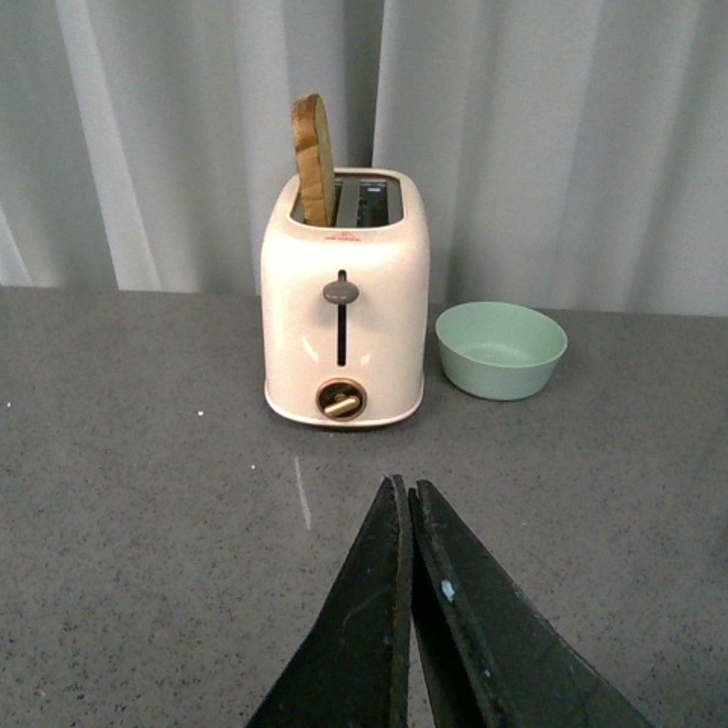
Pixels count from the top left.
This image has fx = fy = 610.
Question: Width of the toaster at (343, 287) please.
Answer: 12.2 cm

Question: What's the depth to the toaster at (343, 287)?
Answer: 40.8 cm

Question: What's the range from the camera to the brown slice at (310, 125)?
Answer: 45.4 cm

